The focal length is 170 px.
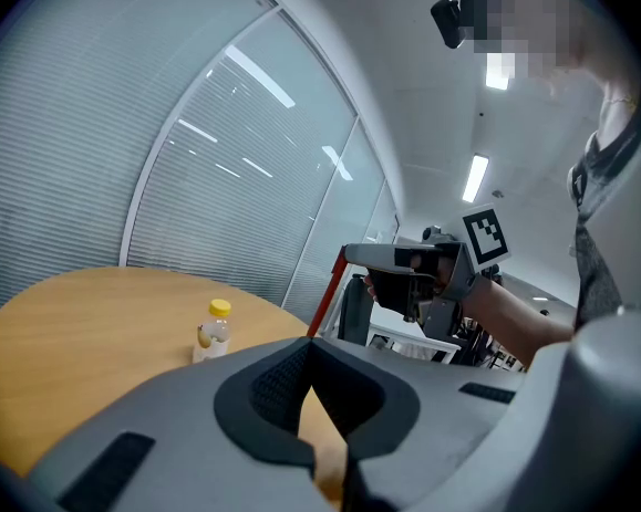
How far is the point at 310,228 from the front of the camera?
4.403 ft

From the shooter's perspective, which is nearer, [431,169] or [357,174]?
[357,174]

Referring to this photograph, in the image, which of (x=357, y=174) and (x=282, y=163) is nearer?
(x=282, y=163)

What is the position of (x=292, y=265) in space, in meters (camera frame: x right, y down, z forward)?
(-0.222, 0.081, 1.327)

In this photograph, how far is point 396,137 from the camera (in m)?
2.121

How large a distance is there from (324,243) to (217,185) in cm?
105.0

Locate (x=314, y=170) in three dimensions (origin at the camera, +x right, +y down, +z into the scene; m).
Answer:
(-0.037, -0.636, 1.164)

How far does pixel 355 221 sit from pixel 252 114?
1483 millimetres

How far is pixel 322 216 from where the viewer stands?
1404 millimetres

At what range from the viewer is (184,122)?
1.531ft

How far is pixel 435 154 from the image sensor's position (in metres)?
2.456

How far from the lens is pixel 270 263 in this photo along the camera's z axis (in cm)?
113.9

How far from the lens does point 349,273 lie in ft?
7.426

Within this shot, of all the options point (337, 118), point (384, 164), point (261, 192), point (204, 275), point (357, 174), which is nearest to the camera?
point (204, 275)

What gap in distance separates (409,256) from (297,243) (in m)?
1.166

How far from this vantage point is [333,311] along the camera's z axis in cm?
232.4

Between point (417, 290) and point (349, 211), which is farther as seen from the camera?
point (349, 211)

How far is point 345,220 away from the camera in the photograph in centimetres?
172.1

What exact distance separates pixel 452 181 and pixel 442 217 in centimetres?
89.1

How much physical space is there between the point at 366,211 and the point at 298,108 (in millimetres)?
1452

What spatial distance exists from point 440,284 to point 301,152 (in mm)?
1149

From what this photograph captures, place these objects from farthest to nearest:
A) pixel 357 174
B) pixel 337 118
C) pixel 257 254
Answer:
1. pixel 357 174
2. pixel 337 118
3. pixel 257 254

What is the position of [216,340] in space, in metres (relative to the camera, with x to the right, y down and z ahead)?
(-0.206, 0.169, 0.278)
